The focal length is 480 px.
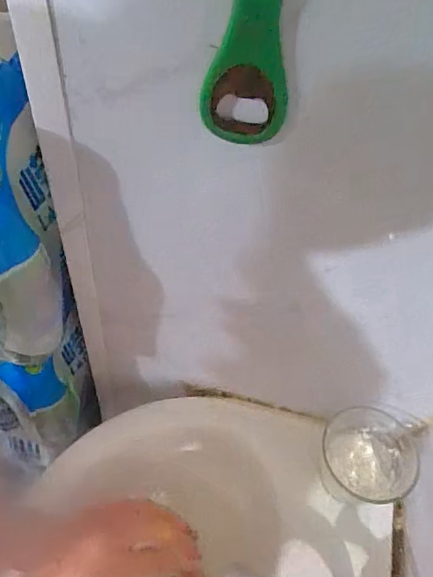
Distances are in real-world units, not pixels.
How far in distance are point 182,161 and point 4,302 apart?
7.45 inches

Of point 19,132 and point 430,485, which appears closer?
point 19,132

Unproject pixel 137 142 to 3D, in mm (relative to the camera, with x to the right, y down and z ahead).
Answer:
(-49, -91, 293)

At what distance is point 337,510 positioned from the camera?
0.502m

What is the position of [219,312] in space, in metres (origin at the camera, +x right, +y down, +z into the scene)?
(0.002, 0.021, 0.433)

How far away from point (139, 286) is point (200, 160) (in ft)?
0.556

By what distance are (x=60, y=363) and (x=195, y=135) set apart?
1.231ft

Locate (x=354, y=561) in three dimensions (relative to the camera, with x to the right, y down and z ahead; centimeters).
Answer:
(12.9, 25.8, 47.6)

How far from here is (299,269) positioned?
0.357 meters

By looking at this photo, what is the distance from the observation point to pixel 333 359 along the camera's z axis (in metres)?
0.451

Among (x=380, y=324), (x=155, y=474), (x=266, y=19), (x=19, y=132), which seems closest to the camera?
(x=266, y=19)

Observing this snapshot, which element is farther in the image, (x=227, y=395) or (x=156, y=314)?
(x=227, y=395)

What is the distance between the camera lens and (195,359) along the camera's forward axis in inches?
20.12

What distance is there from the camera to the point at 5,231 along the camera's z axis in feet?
1.074

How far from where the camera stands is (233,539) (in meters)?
0.534

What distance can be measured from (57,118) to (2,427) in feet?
1.581

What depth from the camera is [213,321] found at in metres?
0.449

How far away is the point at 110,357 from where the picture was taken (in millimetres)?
551

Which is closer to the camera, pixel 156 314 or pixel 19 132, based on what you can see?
pixel 19 132

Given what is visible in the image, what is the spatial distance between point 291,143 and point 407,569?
0.413 meters

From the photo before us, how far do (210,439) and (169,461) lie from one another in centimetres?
5.3

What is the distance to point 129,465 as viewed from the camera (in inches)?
21.71

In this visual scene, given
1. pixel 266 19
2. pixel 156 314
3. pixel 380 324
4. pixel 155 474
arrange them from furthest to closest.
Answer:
pixel 155 474 > pixel 156 314 > pixel 380 324 > pixel 266 19
